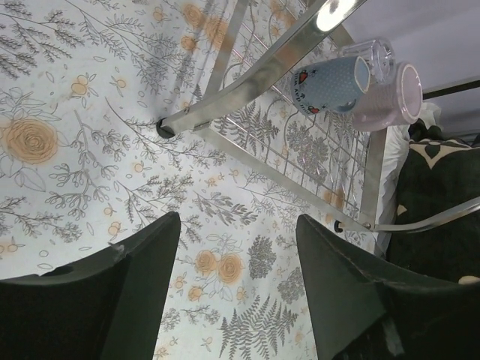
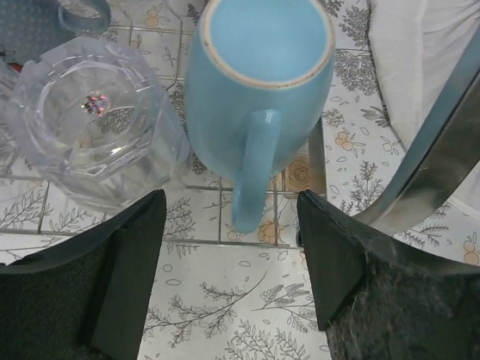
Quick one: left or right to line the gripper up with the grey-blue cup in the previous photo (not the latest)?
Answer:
Right.
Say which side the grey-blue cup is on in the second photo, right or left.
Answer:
Left.
